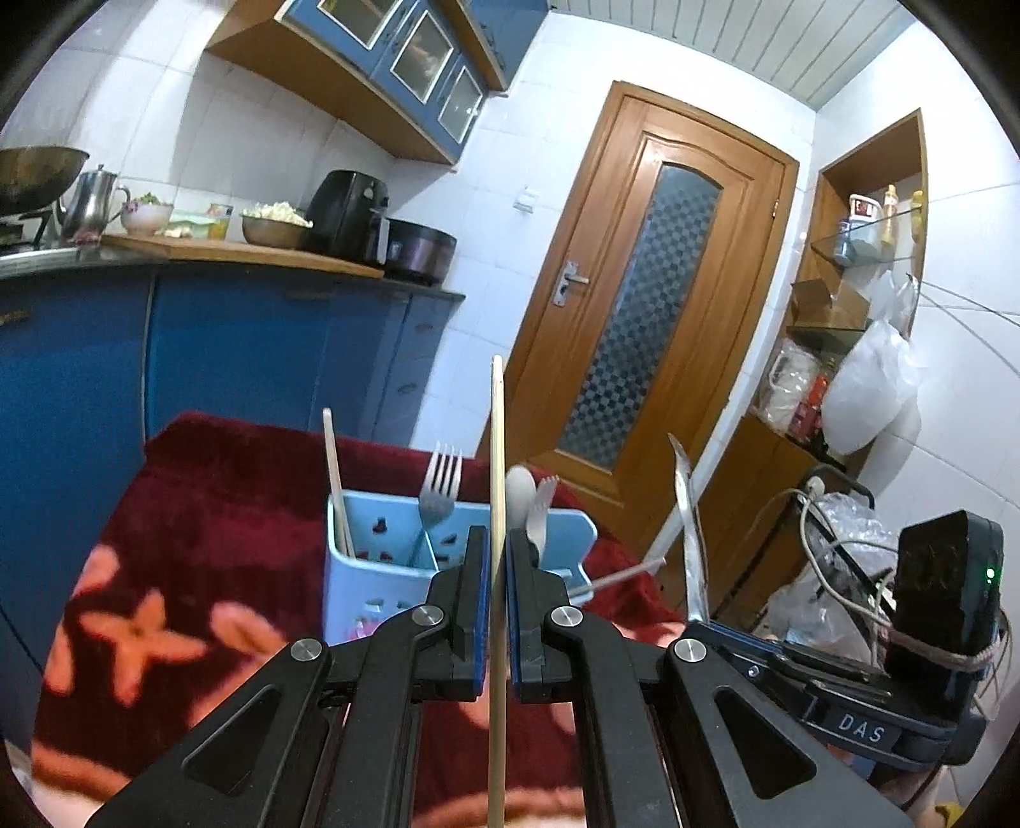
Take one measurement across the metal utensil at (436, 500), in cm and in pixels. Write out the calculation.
Real size ≈ 6.4 cm
Endpoints: (425, 538), (452, 448)
Apparent size = √((452 - 425)² + (538 - 448)²) = 94 px
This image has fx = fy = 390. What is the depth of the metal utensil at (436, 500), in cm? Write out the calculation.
Distance from the camera = focal length × real size / apparent size = 390 × 6.4 / 94 = 26.6 cm
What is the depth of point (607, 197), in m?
1.277
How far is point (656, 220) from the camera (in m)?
1.268
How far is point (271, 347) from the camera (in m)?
0.665
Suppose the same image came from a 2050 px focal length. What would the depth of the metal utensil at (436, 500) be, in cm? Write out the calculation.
Distance from the camera = focal length × real size / apparent size = 2050 × 6.4 / 94 = 139.6 cm
